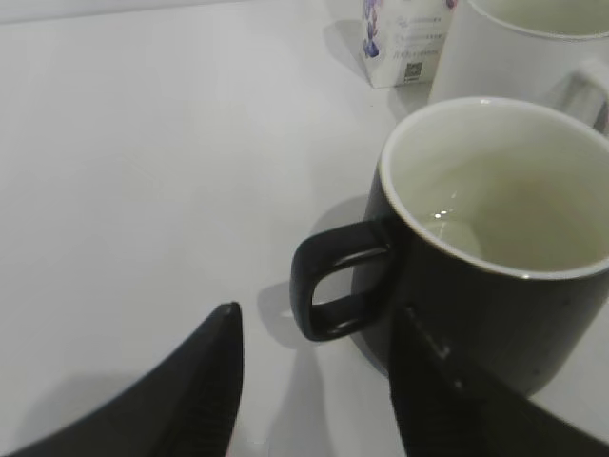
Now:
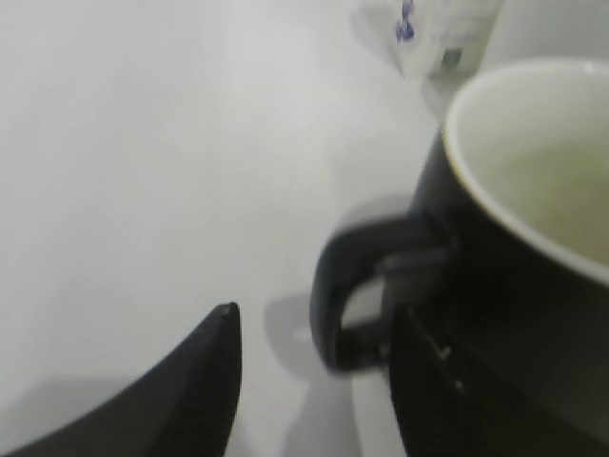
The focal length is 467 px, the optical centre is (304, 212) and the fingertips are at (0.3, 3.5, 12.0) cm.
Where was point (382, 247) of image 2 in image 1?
[338, 247]
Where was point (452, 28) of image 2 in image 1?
[411, 46]
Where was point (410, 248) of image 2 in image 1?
[359, 248]
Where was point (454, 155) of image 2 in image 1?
[386, 182]
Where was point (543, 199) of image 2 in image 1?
[474, 199]
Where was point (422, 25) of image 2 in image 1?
[385, 45]
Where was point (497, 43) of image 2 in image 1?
[444, 63]
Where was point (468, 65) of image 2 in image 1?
[428, 76]
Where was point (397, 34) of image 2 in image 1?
[365, 51]
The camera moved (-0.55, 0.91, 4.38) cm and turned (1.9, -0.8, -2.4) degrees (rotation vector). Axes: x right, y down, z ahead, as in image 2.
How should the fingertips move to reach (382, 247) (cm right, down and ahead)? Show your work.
In image 1: (338, 247)
Lens distortion: small
Without the rotation = (338, 247) rotated by (-1.9, 0.8, 2.4) degrees = (343, 264)
Shift in x = 343 - 382 = -39 px
Pixels from centre = 343 - 304 = 39 px
Depth = (focal length · move right - pixels from centre · move ahead) / shift = (467 · (-0.55) - 39 · 4.38) / (-39) = (-256.85 - 170.82) / (-39) = -427.67 / (-39) = 11.0 cm
Right of the camera = (x - centre x) · depth / focal length = (382 - 304) · 11.0 / 467 = 1.8 cm
Down from the camera = (y - centre y) · depth / focal length = (247 - 212) · 11.0 / 467 = 0.8 cm
From the fingertips = (right, down, depth) - fingertips = (1.8, 0.8, 11.0) - (0.3, 3.5, 12.0) = (1.5, -2.7, -1.0) cm
Between the fingers? no
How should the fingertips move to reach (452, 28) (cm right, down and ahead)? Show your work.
In image 1: (411, 46)
Lens distortion: small
Without the rotation = (411, 46) rotated by (-1.9, 0.8, 2.4) degrees = (423, 67)
Shift in y = 67 - 28 = 39 px
Pixels from centre = 67 - 212 = -145 px
Depth = (focal length · move down - pixels from centre · move ahead) / shift = (467 · 0.91 - (-145) · 4.38) / 39 = (424.97 - (-635.1)) / 39 = 1060.07 / 39 = 27.2 cm
Right of the camera ≈ 8.5 cm
Down from the camera ≈ -10.6 cm
From the fingertips = (right, down, depth) - fingertips = (8.5, -10.6, 27.2) - (0.3, 3.5, 12.0) = (8.2, -14.1, 15.2) cm
Between the fingers? no
